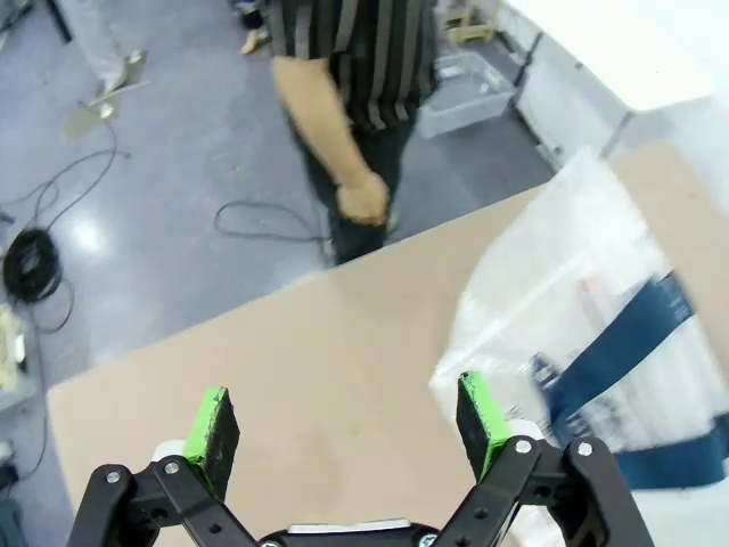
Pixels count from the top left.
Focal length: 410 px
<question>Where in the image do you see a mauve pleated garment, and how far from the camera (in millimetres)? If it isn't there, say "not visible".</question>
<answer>not visible</answer>
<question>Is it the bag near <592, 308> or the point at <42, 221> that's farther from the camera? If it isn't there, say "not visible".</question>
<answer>The more distant is the point at <42, 221>.</answer>
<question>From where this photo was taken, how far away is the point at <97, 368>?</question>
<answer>Its depth is about 451 mm.</answer>
